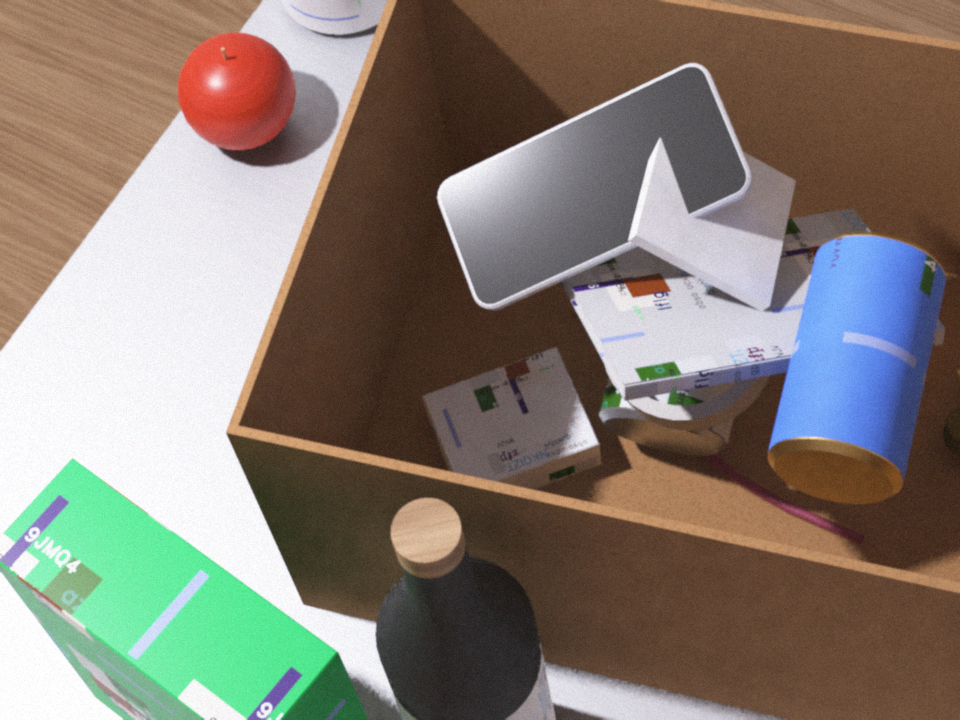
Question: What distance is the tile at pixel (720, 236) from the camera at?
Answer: About 1094 millimetres

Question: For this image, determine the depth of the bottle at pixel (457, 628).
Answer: About 950 millimetres

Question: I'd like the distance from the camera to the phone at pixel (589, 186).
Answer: About 1110 millimetres

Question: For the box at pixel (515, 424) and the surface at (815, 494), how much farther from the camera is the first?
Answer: About 172 millimetres

